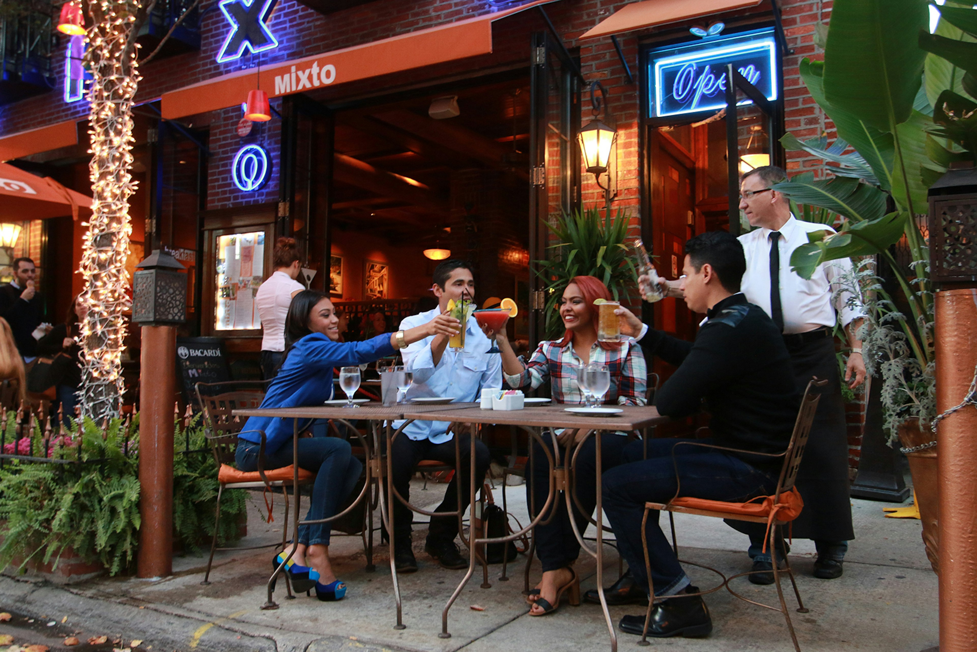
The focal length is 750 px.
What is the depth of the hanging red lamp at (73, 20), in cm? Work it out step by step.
Endpoints: (71, 0), (71, 35)
Physical span ≈ 27.3 cm
Apparent span = 35 - 0 = 35 px
Depth = focal length × physical span / apparent span = 750 × 27.3 / 35 = 585.0 cm
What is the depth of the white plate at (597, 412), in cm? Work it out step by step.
Endpoints: (564, 411), (621, 412)
Physical span ≈ 20.1 cm
Apparent span = √((621 - 564)² + (412 - 411)²) = 57 px
Depth = focal length × physical span / apparent span = 750 × 20.1 / 57 = 264.5 cm
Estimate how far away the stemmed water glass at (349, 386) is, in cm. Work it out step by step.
Endpoints: (349, 366), (349, 407)
Physical span ≈ 17.5 cm
Apparent span = 407 - 366 = 41 px
Depth = focal length × physical span / apparent span = 750 × 17.5 / 41 = 320.1 cm
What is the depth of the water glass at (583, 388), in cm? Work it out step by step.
Endpoints: (580, 365), (586, 406)
Physical span ≈ 15.0 cm
Apparent span = √((586 - 580)² + (406 - 365)²) = 41 px
Depth = focal length × physical span / apparent span = 750 × 15.0 / 41 = 274.4 cm
